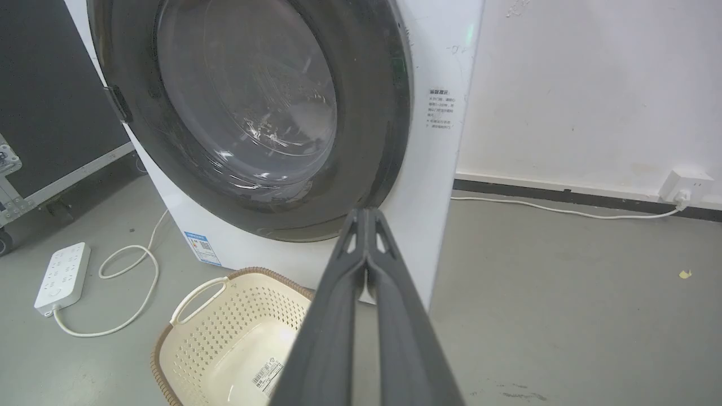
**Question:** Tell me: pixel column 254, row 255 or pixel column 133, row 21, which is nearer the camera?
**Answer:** pixel column 133, row 21

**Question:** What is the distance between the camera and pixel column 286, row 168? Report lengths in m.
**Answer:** about 0.478 m

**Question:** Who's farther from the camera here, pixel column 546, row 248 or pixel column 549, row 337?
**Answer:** pixel column 546, row 248

